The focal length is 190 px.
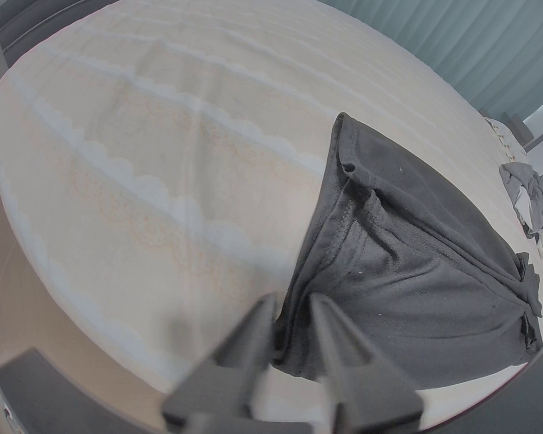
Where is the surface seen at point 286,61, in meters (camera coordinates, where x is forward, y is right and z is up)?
(0.184, 0.014, 0.190)

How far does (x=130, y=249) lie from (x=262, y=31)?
338mm

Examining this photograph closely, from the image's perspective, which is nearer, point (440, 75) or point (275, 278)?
point (275, 278)

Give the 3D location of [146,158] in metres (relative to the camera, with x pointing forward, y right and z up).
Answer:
(0.104, -0.080, 0.035)

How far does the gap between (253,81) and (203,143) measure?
95mm

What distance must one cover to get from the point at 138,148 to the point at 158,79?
0.274ft

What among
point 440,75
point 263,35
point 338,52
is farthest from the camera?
point 440,75

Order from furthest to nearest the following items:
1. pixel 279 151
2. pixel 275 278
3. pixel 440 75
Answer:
1. pixel 440 75
2. pixel 279 151
3. pixel 275 278

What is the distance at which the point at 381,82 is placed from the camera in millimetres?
238

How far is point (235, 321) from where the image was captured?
0.086 meters

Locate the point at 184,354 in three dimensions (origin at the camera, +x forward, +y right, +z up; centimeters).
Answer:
(7.6, -4.3, -6.6)

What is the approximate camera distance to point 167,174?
0.104 meters

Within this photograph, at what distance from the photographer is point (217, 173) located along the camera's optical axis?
0.365 ft

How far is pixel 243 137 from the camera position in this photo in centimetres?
12.7

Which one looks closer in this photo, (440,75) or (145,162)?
(145,162)

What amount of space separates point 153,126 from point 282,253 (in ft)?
0.404

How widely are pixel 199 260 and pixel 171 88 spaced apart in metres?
0.143

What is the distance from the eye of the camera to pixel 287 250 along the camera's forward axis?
0.340ft

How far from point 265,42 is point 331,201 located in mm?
251

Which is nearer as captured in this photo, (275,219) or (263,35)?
(275,219)

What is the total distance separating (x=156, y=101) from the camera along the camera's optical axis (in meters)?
0.120

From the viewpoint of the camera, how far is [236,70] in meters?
0.156

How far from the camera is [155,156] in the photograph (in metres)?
0.105
